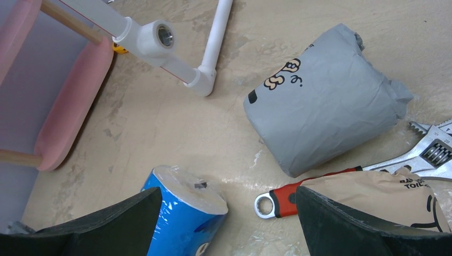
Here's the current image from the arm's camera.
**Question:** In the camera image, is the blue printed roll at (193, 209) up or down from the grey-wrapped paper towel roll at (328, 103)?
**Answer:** down

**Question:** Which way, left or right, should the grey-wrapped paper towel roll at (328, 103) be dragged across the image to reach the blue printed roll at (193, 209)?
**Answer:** left

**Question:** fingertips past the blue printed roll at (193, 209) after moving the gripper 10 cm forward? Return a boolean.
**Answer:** true

